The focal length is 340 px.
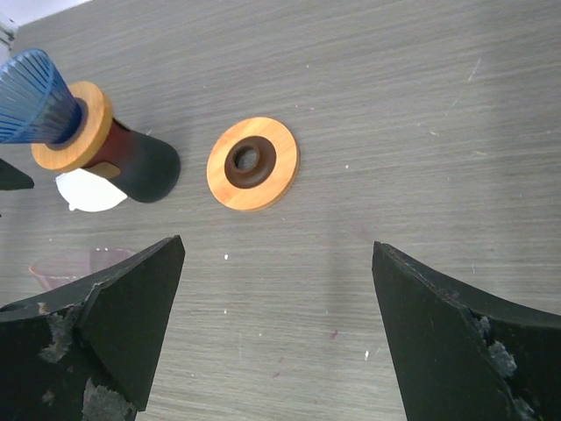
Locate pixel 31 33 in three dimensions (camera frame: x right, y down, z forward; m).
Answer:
(-0.530, -0.374, 0.722)

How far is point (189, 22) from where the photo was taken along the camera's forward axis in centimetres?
54.4

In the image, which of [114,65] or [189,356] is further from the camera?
[114,65]

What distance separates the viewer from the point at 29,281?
515mm

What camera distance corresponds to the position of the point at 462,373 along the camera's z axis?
0.08m

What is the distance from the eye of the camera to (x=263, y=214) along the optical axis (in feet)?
1.31

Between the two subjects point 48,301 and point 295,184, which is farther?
point 295,184

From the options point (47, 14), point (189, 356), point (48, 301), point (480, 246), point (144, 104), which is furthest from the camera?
point (47, 14)

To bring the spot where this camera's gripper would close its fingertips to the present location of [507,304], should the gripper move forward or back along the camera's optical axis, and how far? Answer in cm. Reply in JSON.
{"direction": "back", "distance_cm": 6.8}

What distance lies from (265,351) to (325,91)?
0.30m

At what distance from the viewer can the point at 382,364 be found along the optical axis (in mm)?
314

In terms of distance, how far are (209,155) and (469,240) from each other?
308mm

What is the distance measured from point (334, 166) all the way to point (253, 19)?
270 millimetres

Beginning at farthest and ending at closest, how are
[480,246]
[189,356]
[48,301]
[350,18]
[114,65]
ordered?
[114,65], [350,18], [189,356], [480,246], [48,301]

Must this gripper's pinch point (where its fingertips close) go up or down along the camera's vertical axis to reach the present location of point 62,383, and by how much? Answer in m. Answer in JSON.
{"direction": "down", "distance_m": 0.018}

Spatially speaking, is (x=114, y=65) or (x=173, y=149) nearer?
(x=173, y=149)

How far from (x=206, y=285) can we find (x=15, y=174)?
27.0 centimetres

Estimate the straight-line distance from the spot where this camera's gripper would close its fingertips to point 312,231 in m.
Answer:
0.23

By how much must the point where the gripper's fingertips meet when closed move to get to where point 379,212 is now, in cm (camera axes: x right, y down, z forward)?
(10.3, -1.5, 20.4)

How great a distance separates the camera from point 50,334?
0.07m

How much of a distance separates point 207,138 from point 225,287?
0.661 feet

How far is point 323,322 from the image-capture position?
343mm

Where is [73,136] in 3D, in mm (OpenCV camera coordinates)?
(-206, -73, 336)

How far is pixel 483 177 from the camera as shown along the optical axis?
1.069 ft

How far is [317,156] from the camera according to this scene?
1.298ft

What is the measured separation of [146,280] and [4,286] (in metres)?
0.58

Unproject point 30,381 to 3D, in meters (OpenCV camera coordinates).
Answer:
(-0.046, 0.031, 0.063)
